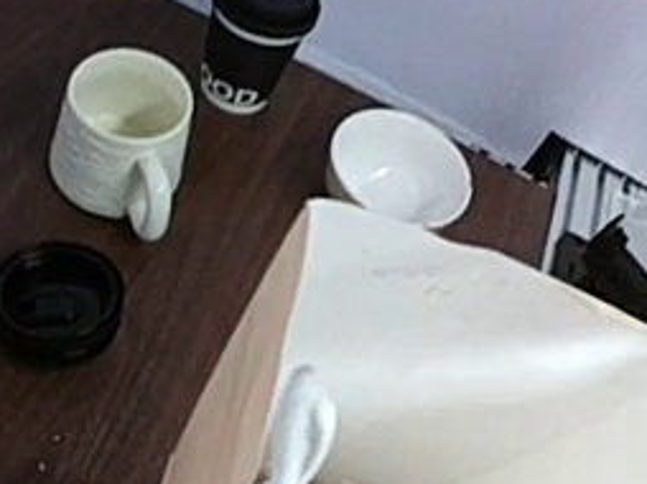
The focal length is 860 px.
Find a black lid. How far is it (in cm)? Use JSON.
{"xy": [57, 291], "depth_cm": 56.4}
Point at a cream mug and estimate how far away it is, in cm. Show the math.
Location: (154, 100)
Edge pixels: (101, 215), (144, 53)
Size in pixels = √((144 − 101)² + (215 − 53)²) = 168 px
True size ≈ 12.4 cm
Distance = focal length × true size ÷ size in pixels = 860 × 12.4 ÷ 168 = 63.5 cm
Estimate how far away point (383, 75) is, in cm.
86.1
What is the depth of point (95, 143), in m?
0.582
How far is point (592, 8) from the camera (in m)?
0.724
